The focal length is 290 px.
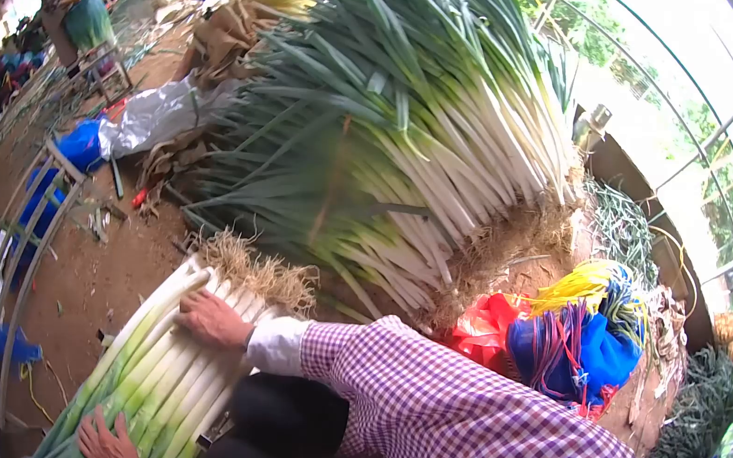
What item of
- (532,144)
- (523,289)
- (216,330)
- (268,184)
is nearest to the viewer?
(216,330)

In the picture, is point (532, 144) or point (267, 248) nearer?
point (532, 144)

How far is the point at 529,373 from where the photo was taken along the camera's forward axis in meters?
0.723

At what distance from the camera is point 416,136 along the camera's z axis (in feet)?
2.148

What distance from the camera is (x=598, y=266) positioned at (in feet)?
2.840

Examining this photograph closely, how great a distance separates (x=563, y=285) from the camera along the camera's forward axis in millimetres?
965

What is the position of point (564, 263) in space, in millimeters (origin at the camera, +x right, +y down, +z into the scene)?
(920, 153, 1091)

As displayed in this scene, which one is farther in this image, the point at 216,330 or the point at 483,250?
the point at 483,250

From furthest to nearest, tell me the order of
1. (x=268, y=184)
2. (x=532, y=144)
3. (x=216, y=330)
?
(x=268, y=184), (x=532, y=144), (x=216, y=330)

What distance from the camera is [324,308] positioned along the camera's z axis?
85.6cm

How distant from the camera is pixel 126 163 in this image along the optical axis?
1007 mm

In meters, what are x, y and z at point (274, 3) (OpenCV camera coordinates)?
(-0.406, -1.026, 0.944)

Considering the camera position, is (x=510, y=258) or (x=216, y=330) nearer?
(x=216, y=330)

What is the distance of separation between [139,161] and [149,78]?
29.66 inches

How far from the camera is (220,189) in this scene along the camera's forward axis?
89.4 centimetres

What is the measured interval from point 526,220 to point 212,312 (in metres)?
0.686

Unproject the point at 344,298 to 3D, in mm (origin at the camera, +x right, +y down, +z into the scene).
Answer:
(-67, 212, 861)

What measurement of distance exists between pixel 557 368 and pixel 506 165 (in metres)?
0.557

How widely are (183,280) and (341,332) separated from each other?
1.218ft

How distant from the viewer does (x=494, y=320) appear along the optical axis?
880 mm

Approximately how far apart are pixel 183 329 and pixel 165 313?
0.079 metres

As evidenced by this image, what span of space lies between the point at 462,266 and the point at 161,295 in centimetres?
69.3

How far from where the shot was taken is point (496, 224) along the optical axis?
0.624 m
